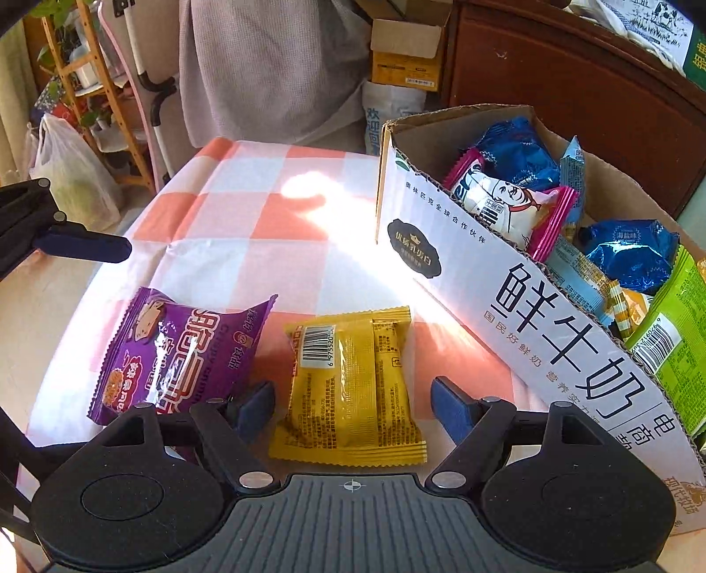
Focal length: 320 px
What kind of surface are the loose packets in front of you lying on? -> A table covered with a cloth
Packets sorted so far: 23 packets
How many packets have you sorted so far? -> I have sorted 23 packets so far.
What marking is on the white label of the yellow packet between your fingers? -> A black barcode
How much farther from the camera is the wooden shelf @ (x=110, y=93) than the spot at (x=284, y=361) (cm)? No need to be exact. Number only. -> 28
What's the as-the-crow-flies distance from the wooden shelf @ (x=110, y=93) to the checked tablecloth @ (x=265, y=221) (cm)? No need to be exact. Number only. -> 64
In terms of distance to the camera, which is greater: the checked tablecloth @ (x=265, y=221) or the spot at (x=284, y=67)? -> spot at (x=284, y=67)
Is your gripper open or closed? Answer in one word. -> Open
